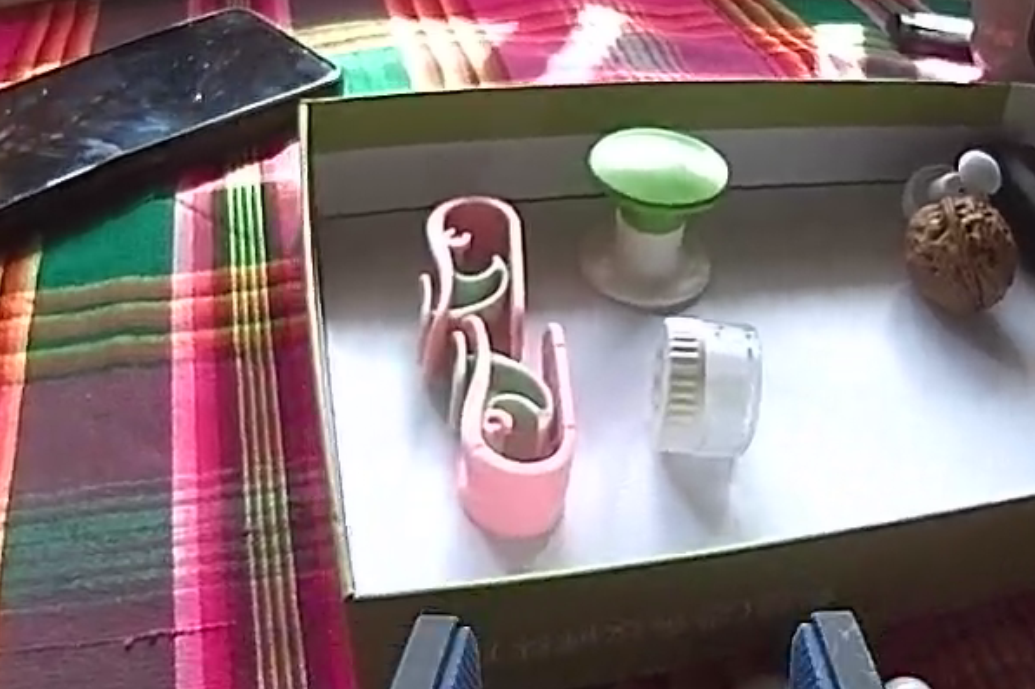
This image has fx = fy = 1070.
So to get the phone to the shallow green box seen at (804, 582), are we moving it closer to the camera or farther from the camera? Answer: closer
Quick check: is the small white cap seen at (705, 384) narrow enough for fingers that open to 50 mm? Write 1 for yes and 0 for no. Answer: 1
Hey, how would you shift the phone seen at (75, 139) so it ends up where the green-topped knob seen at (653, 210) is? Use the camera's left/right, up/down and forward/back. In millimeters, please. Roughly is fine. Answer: right: 163, down: 30, back: 33
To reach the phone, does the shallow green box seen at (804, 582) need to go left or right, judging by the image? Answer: left
